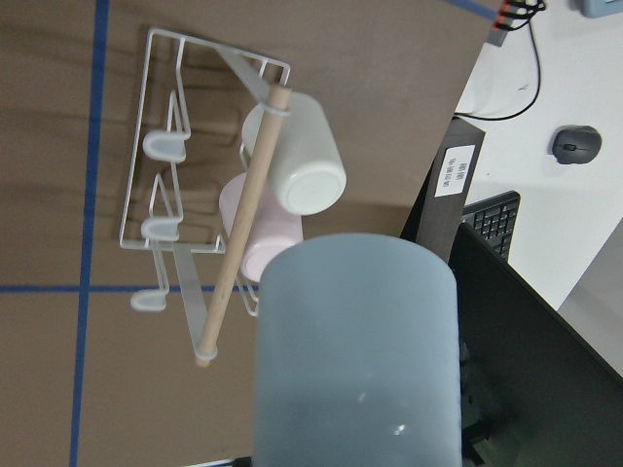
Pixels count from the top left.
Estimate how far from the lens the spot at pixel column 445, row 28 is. 49.1 centimetres
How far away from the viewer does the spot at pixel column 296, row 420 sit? 10.4 centimetres
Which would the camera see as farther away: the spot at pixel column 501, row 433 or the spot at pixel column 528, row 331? the spot at pixel column 501, row 433
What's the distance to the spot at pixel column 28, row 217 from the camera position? 44.1 centimetres
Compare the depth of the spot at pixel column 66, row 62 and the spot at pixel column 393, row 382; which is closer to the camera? the spot at pixel column 393, row 382
